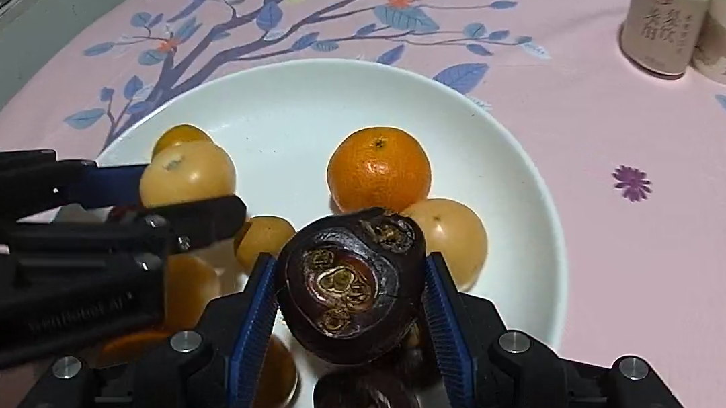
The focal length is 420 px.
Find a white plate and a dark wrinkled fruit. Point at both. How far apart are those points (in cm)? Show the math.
White plate: at (280, 121), depth ~ 25.2 cm
Dark wrinkled fruit: at (351, 275), depth ~ 10.6 cm
Gap across the image ~ 7.0 cm
Depth gap = 25.2 - 10.6 = 14.6 cm
Total distance = sqrt(gap across the image**2 + depth gap**2) = sqrt(7.0**2 + 14.6**2) = 16.2 cm
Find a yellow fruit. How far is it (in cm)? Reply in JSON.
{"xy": [187, 172], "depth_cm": 16.2}
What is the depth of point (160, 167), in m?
0.163
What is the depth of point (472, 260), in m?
0.153
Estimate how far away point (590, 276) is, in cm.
17.1
